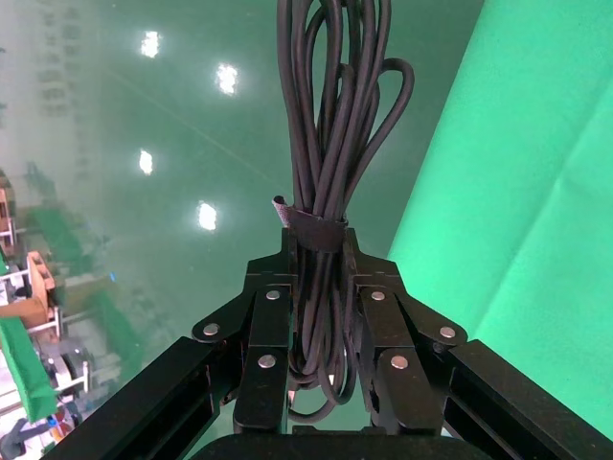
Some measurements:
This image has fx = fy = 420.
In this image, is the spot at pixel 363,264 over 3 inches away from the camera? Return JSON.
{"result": true}

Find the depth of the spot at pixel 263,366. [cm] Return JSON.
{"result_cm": 9.4}

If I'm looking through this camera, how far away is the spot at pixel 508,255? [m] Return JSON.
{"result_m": 0.380}

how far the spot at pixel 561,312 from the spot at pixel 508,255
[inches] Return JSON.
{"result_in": 2.5}

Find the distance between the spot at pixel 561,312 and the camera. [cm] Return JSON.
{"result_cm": 36.0}

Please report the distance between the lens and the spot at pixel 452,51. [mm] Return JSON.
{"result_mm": 373}

